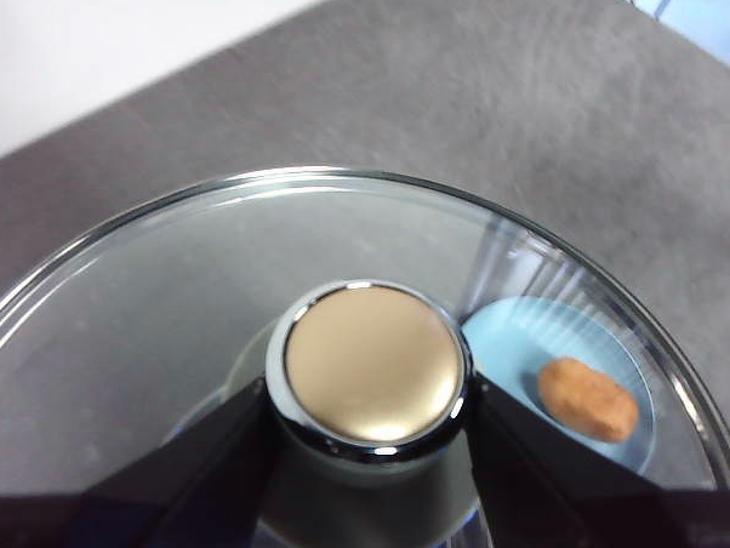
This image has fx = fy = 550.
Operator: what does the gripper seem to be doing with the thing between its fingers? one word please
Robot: grasping
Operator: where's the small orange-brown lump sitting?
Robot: it's on the light blue plate, seen through the glass.
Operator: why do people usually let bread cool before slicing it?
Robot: it lets the inside set so the bread doesn't turn gummy or squash when cut.
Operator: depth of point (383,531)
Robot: 10.8 centimeters.
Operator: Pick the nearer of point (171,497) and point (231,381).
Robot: Point (171,497).
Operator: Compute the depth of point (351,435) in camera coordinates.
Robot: 9.4 centimeters.
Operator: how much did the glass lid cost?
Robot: can't tell from the photo
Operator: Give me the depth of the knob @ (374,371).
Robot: 10.2 centimeters.
